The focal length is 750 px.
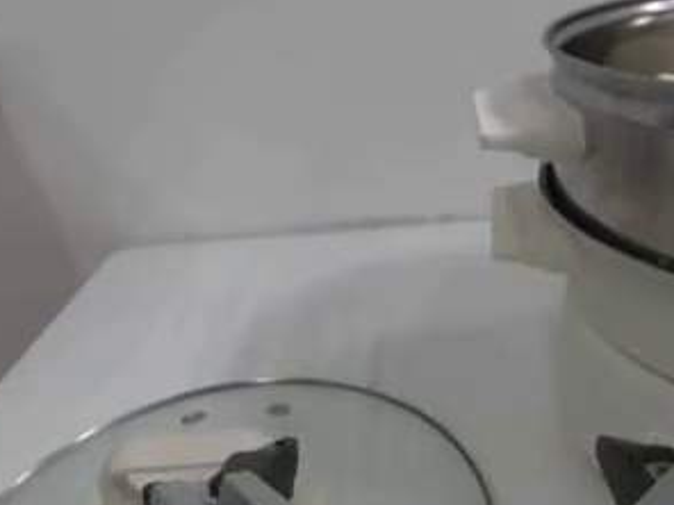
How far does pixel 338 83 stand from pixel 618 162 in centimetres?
41.4

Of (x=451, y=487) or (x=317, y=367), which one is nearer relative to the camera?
(x=451, y=487)

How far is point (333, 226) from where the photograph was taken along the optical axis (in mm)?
732

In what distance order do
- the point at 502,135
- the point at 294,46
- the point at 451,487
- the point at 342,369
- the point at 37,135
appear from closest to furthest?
the point at 502,135 → the point at 451,487 → the point at 342,369 → the point at 294,46 → the point at 37,135

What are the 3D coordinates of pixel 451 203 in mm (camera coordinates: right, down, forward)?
(111, -46, 710)

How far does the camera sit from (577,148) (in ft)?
1.03

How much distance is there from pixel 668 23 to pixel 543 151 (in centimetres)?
18.4

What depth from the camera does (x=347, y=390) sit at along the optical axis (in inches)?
18.91

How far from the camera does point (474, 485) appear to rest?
387 mm

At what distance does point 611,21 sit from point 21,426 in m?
0.45

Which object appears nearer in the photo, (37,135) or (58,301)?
(37,135)

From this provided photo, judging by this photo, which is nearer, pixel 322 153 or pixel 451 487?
pixel 451 487

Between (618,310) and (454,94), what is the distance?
1.256ft

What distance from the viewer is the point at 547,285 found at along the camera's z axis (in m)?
0.58

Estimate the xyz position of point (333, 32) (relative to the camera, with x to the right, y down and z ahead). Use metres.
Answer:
(-0.001, -0.190, 0.657)

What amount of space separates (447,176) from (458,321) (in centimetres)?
19.5

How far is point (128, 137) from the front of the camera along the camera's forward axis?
2.354ft

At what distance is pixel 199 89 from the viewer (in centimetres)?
69.2

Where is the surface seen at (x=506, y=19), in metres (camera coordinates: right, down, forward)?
(0.146, -0.199, 0.635)

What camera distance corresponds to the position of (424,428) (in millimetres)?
436

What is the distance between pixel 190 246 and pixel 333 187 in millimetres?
150

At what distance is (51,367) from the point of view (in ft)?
1.89

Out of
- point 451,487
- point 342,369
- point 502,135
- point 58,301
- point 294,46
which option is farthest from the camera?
point 58,301
